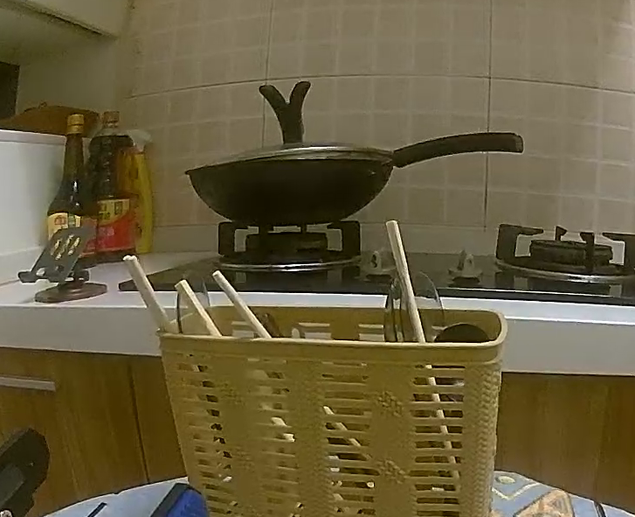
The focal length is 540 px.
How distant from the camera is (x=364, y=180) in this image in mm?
725

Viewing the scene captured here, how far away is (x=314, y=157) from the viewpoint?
67.2 centimetres

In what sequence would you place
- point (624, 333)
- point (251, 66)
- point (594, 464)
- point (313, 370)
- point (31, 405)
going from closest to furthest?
point (313, 370)
point (624, 333)
point (594, 464)
point (31, 405)
point (251, 66)

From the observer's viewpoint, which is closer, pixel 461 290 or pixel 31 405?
pixel 461 290

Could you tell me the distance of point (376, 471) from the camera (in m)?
0.255

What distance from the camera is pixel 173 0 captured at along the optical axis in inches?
43.80

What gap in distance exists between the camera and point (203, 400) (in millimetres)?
283

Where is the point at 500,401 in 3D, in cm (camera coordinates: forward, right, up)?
(45.7, 16.6, -12.9)

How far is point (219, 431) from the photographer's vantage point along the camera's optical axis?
0.282 metres

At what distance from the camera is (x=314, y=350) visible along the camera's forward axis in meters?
0.251

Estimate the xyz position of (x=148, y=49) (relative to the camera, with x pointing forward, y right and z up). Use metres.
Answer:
(1.134, -0.400, 0.483)

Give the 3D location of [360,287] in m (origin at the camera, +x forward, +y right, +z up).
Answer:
(0.575, 0.046, -0.031)

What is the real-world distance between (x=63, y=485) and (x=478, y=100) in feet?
3.133

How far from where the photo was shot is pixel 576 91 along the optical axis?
0.942 m

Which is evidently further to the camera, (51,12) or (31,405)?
(51,12)

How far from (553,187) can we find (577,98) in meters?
0.192

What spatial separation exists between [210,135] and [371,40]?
15.03 inches

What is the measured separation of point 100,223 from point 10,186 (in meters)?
0.193

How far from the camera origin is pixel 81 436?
0.577 m

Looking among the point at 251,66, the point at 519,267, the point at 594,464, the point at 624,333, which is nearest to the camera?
the point at 624,333

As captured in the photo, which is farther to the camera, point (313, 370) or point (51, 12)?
point (51, 12)

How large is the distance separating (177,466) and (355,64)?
32.07 inches

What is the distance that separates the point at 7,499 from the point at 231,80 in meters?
1.080
